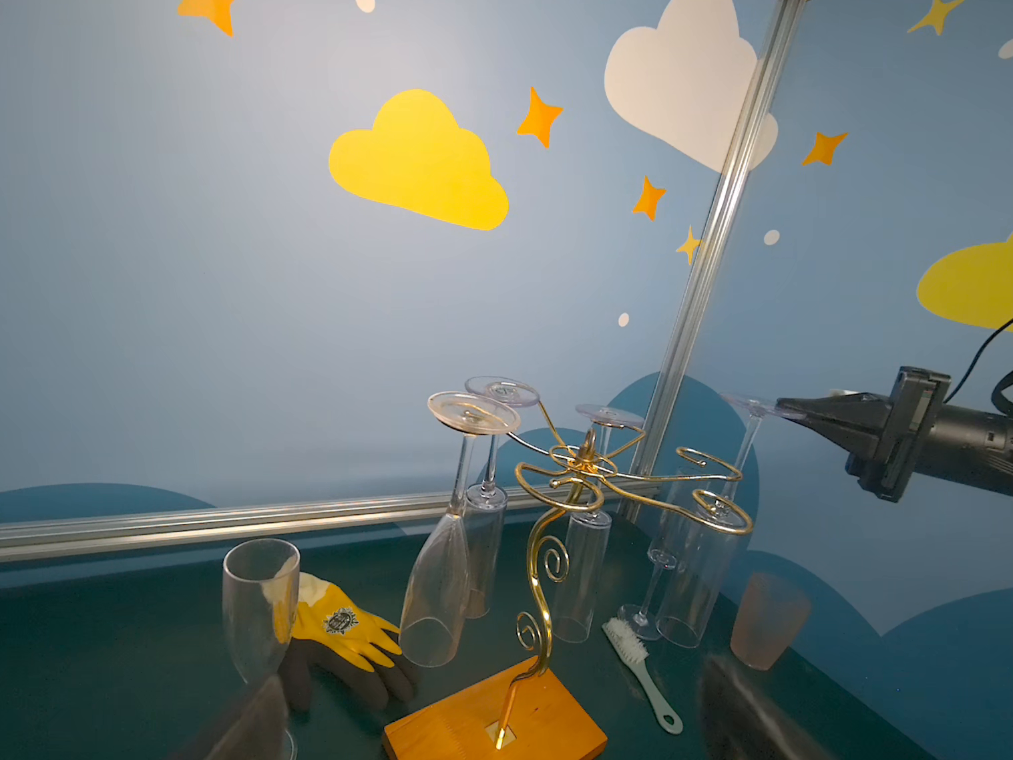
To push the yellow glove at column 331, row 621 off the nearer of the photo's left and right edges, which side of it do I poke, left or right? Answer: right
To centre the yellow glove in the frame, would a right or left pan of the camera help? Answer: left
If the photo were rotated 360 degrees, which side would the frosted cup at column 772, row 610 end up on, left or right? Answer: right
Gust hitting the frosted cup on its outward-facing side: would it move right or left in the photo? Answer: left
